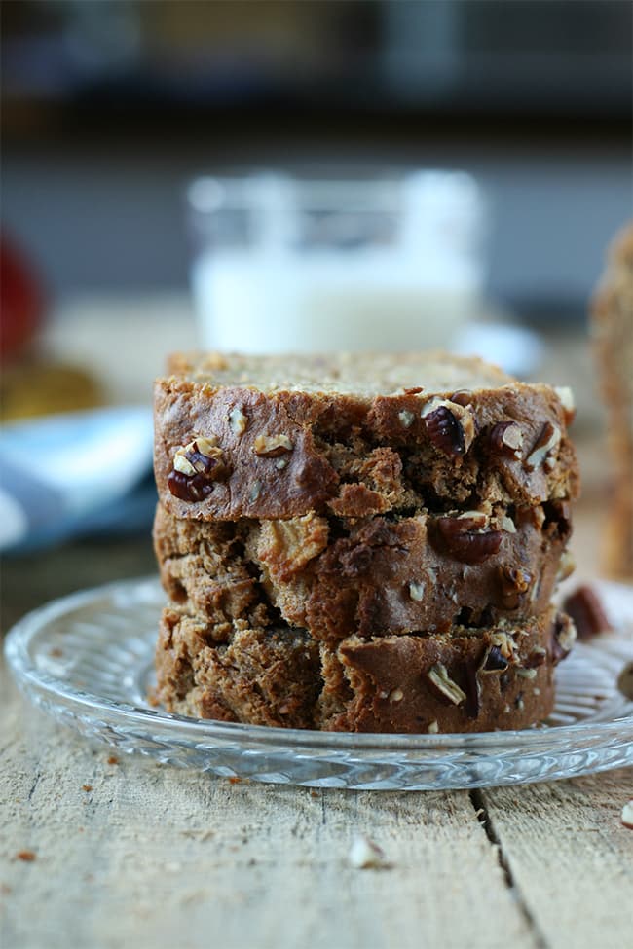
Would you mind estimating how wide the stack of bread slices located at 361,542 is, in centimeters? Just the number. 9.7
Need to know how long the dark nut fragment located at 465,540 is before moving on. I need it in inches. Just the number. 0.6
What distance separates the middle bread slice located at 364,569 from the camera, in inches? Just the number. 17.3
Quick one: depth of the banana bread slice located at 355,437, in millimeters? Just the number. 442
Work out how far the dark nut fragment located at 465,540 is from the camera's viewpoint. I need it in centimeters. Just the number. 44.3
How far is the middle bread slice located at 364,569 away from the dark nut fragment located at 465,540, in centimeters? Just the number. 2.5
